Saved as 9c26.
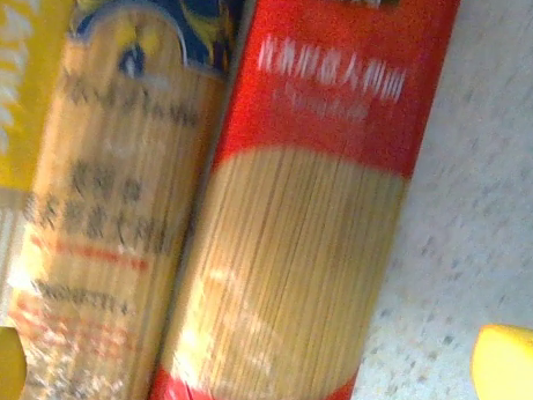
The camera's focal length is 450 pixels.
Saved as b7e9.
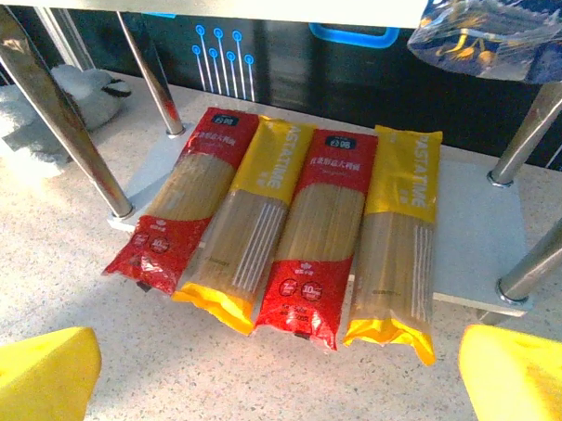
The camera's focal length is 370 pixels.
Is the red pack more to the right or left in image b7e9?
left
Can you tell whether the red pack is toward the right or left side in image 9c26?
right
